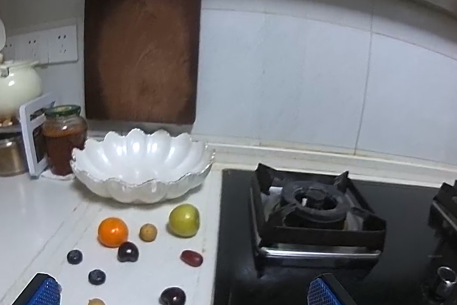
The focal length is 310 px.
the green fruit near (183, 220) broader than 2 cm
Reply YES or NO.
YES
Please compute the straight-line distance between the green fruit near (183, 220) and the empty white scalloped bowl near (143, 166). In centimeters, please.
27.1 cm
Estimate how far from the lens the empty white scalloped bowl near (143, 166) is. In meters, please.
0.679 m
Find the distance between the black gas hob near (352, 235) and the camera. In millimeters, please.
384 mm
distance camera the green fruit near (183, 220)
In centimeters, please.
44.1 cm
